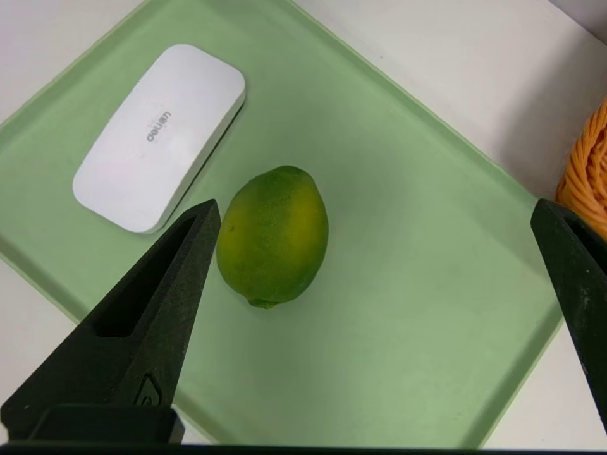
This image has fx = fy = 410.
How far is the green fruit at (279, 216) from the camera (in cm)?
24.2
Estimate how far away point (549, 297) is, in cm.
29.7
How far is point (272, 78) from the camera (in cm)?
31.0
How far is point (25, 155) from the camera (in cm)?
28.1
